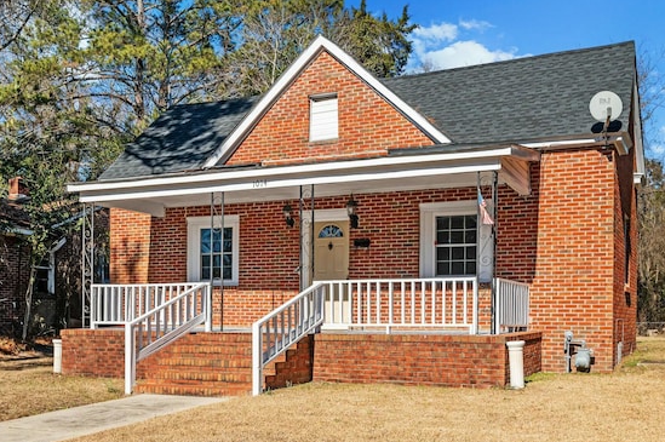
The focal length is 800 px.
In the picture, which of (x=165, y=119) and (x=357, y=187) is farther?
(x=165, y=119)

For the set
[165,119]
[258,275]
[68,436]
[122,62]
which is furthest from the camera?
[122,62]

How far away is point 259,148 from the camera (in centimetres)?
1708

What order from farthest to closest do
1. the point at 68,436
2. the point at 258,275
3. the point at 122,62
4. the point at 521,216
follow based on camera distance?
the point at 122,62 > the point at 258,275 > the point at 521,216 > the point at 68,436

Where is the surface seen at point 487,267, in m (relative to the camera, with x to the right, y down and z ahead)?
(2.85, 0.85, 14.72)

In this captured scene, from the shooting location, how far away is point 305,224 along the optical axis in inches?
656

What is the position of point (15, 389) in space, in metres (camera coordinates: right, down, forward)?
(-4.91, 2.61, 12.42)

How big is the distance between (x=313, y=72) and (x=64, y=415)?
9.38 metres

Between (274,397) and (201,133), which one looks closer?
(274,397)

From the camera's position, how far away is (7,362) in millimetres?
17908

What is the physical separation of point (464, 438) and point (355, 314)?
26.6ft

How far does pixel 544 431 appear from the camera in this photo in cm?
823

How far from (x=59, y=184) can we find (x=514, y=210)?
538 inches

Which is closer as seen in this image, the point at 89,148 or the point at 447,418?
the point at 447,418

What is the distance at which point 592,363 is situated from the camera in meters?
13.9

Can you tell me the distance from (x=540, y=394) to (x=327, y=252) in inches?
254

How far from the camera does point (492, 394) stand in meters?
11.1

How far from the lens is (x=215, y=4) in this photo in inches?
1207

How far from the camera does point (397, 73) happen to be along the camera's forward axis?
41.4m

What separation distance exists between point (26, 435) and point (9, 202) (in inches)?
812

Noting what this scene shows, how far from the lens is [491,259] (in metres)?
14.7

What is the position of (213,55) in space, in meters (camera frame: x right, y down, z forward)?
(-4.28, -5.98, 29.05)

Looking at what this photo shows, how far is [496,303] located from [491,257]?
2.39 meters
